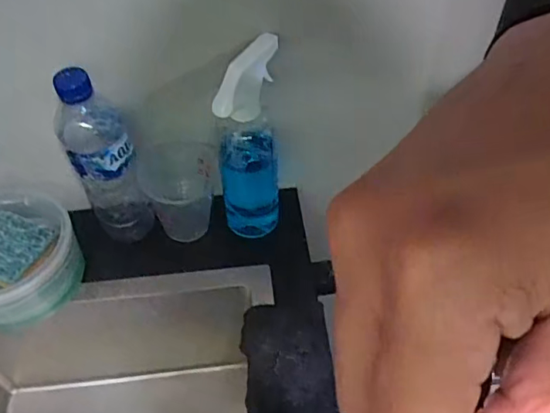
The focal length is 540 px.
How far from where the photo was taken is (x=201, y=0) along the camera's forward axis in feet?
1.579

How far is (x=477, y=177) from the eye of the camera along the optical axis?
11.2 cm

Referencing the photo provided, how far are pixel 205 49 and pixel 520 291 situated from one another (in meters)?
0.470

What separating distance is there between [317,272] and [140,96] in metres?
0.278

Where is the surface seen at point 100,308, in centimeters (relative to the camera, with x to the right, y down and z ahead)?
(-19.9, 11.6, 61.2)

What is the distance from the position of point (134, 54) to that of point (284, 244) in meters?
0.278

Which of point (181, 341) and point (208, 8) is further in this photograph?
point (181, 341)

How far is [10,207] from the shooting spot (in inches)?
22.78

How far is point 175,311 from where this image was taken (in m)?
0.637

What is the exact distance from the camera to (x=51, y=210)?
0.582 metres

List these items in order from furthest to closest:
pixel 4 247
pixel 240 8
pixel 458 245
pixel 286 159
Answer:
pixel 286 159, pixel 4 247, pixel 240 8, pixel 458 245

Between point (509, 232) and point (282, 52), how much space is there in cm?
43.7

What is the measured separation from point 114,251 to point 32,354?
17.9cm

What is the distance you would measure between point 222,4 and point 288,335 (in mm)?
333

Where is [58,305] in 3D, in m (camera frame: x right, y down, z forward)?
(-0.237, 0.108, 0.589)

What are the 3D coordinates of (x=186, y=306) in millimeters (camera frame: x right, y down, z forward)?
(-104, 117, 630)

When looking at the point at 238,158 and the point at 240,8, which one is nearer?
the point at 240,8

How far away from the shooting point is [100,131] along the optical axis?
0.558m

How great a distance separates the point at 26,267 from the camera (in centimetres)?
53.9

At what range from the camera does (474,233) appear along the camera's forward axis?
10.5cm

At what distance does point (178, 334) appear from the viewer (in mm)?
688

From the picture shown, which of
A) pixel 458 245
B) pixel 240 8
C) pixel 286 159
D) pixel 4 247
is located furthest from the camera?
pixel 286 159

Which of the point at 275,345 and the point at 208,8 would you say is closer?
the point at 208,8
